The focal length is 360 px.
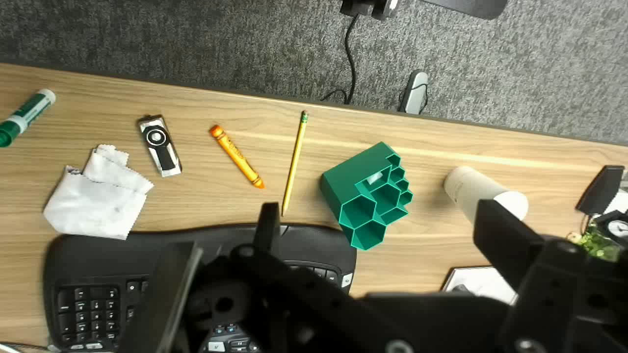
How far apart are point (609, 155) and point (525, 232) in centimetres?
72.4

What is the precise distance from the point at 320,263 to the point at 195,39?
824 millimetres

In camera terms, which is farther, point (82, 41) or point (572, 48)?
point (572, 48)

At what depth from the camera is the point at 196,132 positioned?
464 millimetres

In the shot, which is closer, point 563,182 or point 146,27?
point 563,182

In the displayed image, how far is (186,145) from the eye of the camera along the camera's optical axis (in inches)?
18.48

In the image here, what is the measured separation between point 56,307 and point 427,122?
59.1 cm

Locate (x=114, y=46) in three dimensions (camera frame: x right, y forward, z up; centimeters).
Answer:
(-57.6, 104.3, 37.9)

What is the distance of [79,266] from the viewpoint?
1.617ft

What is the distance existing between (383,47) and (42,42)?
100.0 cm

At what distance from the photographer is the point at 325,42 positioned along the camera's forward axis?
1153mm

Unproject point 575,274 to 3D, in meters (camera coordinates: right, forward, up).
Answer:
(0.071, 0.098, -0.026)

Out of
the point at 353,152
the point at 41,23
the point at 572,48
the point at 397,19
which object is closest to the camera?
the point at 353,152

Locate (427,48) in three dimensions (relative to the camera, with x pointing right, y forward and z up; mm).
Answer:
(387, 1222, 436)

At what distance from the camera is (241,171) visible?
19.51 inches

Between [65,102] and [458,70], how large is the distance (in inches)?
48.41

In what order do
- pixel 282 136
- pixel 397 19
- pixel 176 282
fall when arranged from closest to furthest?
pixel 176 282
pixel 282 136
pixel 397 19

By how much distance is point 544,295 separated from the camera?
8.8cm

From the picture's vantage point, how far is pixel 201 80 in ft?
3.77

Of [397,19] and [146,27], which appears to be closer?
[146,27]

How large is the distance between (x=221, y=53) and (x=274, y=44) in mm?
165

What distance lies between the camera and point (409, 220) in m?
0.63

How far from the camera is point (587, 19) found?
133.9cm
